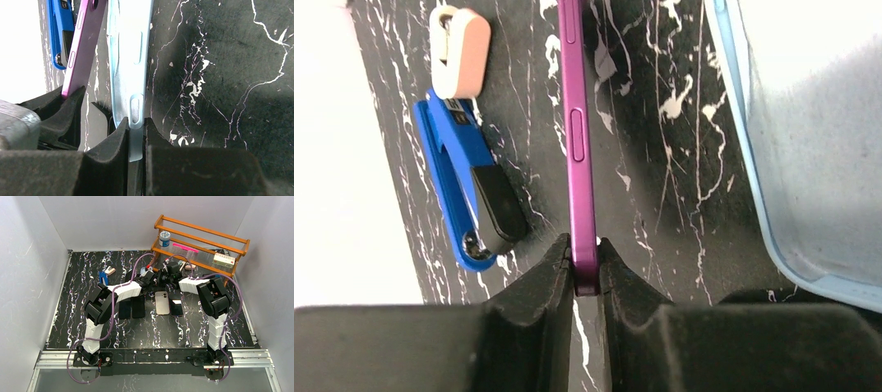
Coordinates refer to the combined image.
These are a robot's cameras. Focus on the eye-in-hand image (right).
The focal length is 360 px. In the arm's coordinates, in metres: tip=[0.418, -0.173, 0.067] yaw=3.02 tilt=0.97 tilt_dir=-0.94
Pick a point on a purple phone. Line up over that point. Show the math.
Purple phone: pixel (575, 132)
Going straight down, the gripper lands at: (651, 220)
Error right in the image ~ 0.016 m, after correcting for the viewing angle (in raw pixels, the point is left of the landing spot)
Error up in the image ~ 0.046 m
Image right, in the arm's axes = (cos(yaw), sin(yaw)) = (cos(3.02), sin(3.02)) = (-0.993, 0.121)
Image up, in the arm's axes = (-sin(yaw), cos(yaw)) = (-0.121, -0.993)
Move = error right * image right + error up * image up = 0.016 * (-0.993, 0.121) + 0.046 * (-0.121, -0.993) = (-0.021, -0.044) m
New position = tip + move = (0.418, -0.173) + (-0.021, -0.044) = (0.397, -0.217) m
Length of the move = sqrt((-0.021)**2 + (-0.044)**2) = 0.049 m
Lined up to begin with (within 0.02 m)? 0.049 >= 0.02, so no
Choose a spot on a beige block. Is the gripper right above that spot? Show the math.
Beige block: pixel (459, 49)
Going straight down, the gripper lands at: (651, 220)
Error right in the image ~ -0.148 m
Error up in the image ~ 0.097 m
Image right, in the arm's axes = (cos(yaw), sin(yaw)) = (cos(3.02), sin(3.02)) = (-0.993, 0.121)
Image up, in the arm's axes = (-sin(yaw), cos(yaw)) = (-0.121, -0.993)
Move = error right * image right + error up * image up = -0.148 * (-0.993, 0.121) + 0.097 * (-0.121, -0.993) = (0.135, -0.114) m
New position = tip + move = (0.418, -0.173) + (0.135, -0.114) = (0.553, -0.287) m
Length of the move = sqrt(0.135**2 + (-0.114)**2) = 0.177 m
Lined up (within 0.02 m)? 0.177 >= 0.02, so no
